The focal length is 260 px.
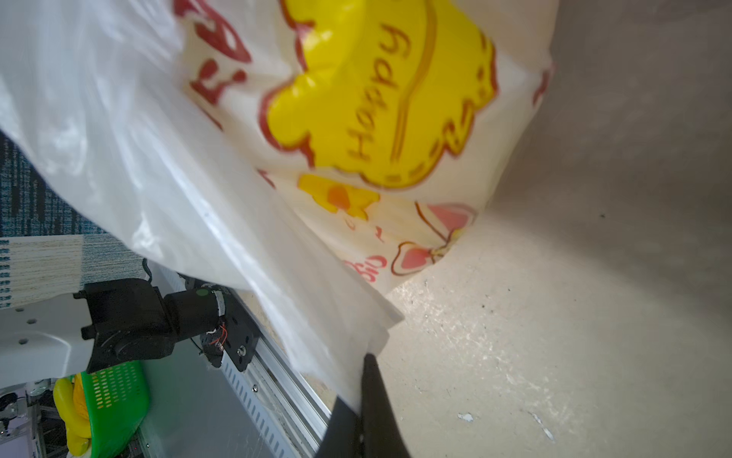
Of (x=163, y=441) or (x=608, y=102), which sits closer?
(x=608, y=102)

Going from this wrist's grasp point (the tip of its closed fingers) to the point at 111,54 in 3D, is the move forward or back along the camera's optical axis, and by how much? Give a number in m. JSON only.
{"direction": "back", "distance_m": 0.042}

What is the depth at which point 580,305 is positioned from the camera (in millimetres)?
156

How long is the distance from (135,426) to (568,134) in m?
0.926

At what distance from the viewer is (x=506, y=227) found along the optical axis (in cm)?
17.7

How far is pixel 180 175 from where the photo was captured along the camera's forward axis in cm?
5.9

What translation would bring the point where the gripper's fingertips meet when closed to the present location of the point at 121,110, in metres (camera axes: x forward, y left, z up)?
(-0.039, 0.054, 0.075)

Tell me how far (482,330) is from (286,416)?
0.897 feet

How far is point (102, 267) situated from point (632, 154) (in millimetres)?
825

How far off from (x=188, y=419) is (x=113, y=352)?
1.003 ft

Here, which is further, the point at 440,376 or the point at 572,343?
the point at 440,376

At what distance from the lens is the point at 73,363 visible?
24.6cm

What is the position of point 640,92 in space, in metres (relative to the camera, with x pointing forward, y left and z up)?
(0.139, -0.151, 0.068)

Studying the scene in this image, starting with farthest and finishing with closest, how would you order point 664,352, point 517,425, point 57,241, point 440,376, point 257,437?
point 57,241, point 257,437, point 440,376, point 517,425, point 664,352

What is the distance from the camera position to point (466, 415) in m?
0.197

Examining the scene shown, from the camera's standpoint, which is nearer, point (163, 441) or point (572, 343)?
point (572, 343)

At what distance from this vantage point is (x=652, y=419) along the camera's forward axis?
0.464 ft

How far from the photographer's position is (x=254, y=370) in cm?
35.7

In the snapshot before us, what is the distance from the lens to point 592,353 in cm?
15.4

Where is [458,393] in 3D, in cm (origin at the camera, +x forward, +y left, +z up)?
(20.0, -7.5, -12.1)

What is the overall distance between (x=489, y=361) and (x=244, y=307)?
0.323m

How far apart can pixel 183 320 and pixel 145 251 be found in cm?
34.2

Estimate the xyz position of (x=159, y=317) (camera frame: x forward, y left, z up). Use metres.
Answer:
(0.318, 0.251, -0.105)

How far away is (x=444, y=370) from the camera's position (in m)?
0.205

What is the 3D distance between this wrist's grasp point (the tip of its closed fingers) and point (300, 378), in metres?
0.256

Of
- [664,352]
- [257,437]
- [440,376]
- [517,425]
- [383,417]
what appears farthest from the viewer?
[257,437]

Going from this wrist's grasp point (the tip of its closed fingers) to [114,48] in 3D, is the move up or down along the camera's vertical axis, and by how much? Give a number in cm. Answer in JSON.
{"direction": "up", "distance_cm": 8.5}
